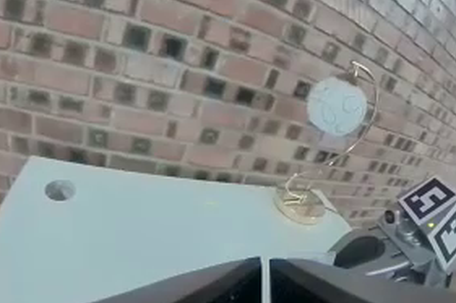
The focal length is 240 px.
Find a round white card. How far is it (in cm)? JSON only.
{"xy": [338, 106], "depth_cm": 50.9}
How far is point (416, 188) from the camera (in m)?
0.279
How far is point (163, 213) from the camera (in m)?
0.458
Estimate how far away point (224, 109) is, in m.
0.579
